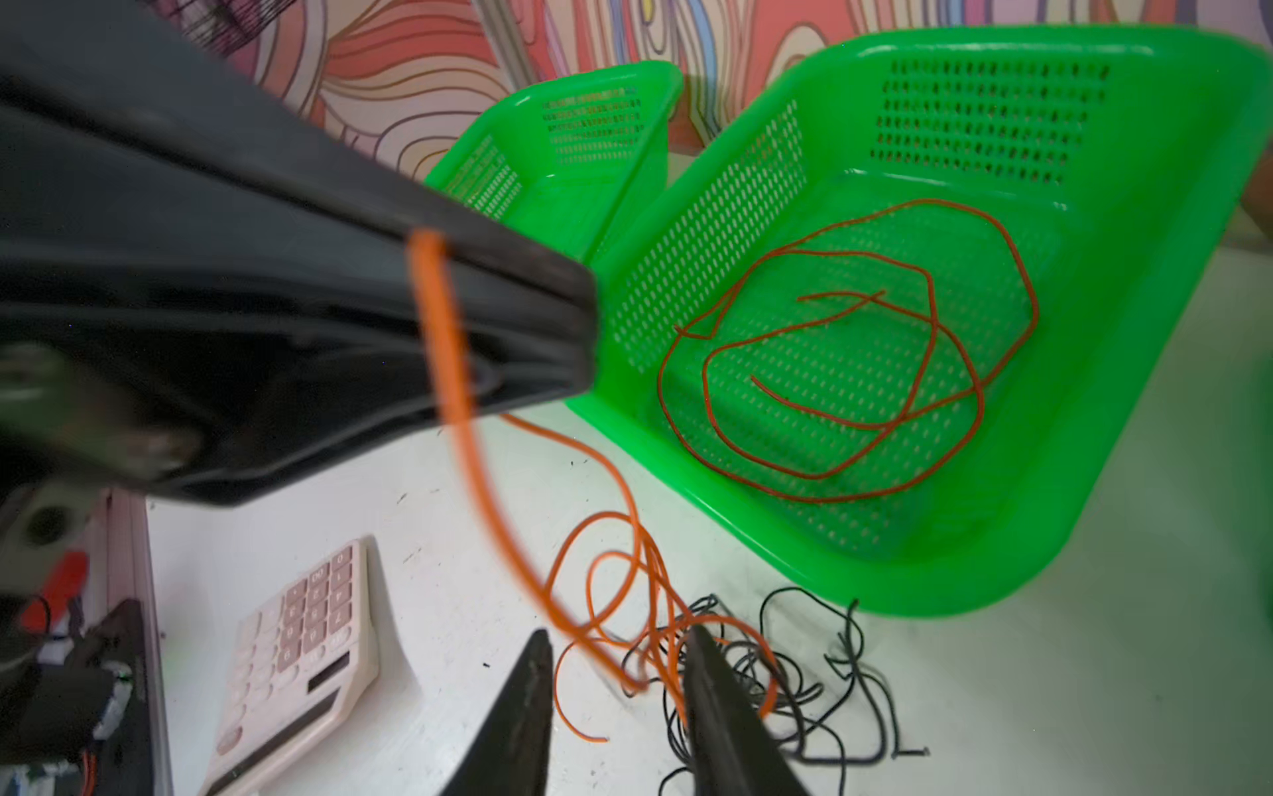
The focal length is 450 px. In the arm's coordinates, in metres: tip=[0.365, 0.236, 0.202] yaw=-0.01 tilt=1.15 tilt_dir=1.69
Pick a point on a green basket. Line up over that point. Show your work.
Green basket: pixel (1098, 134)
Spot straight below the gripper: (715, 726)
Gap right in the image ≈ 0.297 m
Gap up in the image ≈ 0.292 m
Image right, in the arm's axes = (cos(yaw), sin(yaw)) = (cos(-0.01), sin(-0.01)) = (1.000, -0.010)
Image up, in the arm's axes = (-sin(yaw), cos(yaw)) = (0.010, 1.000)
Move = gap right × image right + gap up × image up = 0.297 × (1.000, -0.010) + 0.292 × (0.010, 1.000) = (0.300, 0.289) m
Goal = tip + move = (0.365, 0.236) + (0.300, 0.289) = (0.665, 0.525) m
Distance to move = √(0.300² + 0.289²) = 0.417 m
Already lined up (within 0.02 m)? 0.417 ≥ 0.02, so no
